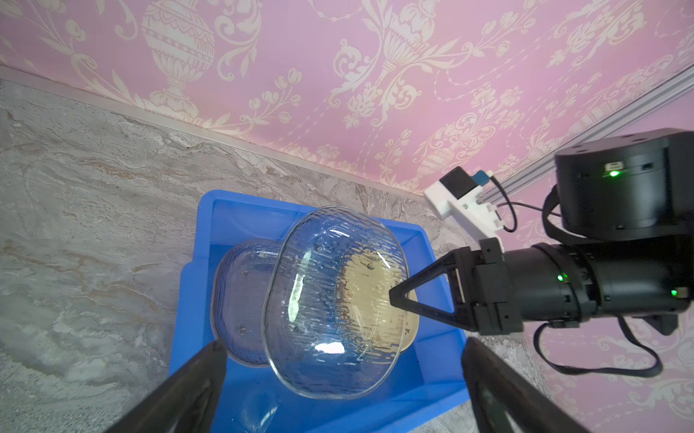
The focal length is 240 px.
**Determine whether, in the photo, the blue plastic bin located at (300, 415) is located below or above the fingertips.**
Below.

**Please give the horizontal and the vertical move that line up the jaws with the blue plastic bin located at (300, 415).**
51 millimeters left / 234 millimeters down.

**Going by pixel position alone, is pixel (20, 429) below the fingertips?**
Yes.

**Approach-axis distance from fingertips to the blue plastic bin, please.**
88 millimeters.

